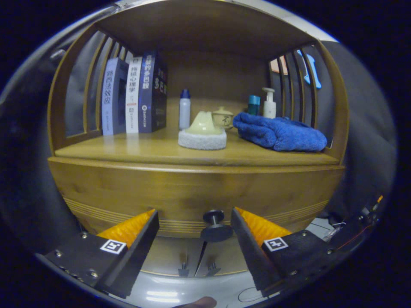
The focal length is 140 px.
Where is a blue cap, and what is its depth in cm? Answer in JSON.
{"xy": [185, 93], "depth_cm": 35.6}
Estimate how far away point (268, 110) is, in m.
0.39
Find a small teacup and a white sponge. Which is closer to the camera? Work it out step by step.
Small teacup: pixel (222, 117), depth ≈ 37.2 cm
White sponge: pixel (202, 139), depth ≈ 18.9 cm
Compare the depths: 18.9 < 37.2
Answer: white sponge
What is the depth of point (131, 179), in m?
0.15
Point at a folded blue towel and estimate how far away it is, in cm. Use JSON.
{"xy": [280, 132], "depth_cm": 19.1}
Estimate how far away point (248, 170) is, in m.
0.15
